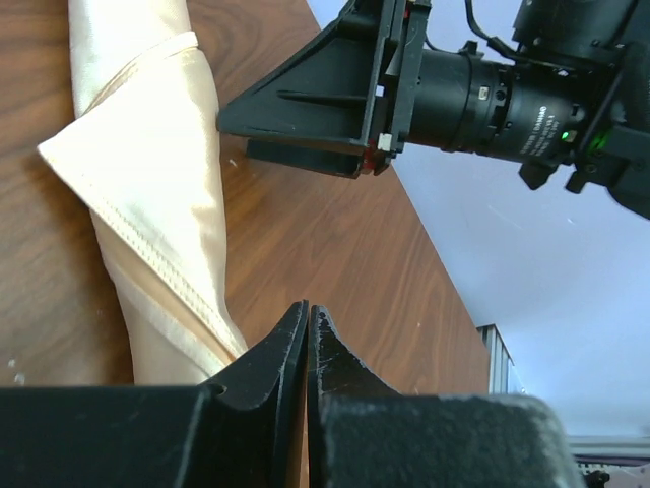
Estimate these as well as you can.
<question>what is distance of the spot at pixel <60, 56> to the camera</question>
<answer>0.199 meters.</answer>
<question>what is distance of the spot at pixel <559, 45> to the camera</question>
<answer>0.207 meters.</answer>
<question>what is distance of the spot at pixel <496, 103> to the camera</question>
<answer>0.225 meters.</answer>
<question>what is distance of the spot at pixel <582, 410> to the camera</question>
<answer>0.705 meters.</answer>
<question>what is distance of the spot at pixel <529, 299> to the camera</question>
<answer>0.622 meters.</answer>
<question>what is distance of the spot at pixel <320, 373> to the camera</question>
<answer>0.082 meters.</answer>
